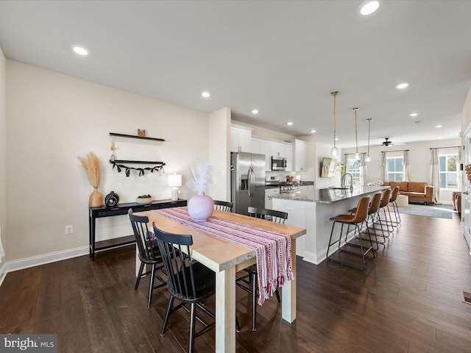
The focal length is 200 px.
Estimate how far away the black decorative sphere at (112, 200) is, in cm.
325.8
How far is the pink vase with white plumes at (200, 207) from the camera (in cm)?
204.7
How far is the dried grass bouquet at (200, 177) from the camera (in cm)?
206.2
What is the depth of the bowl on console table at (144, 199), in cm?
353.5
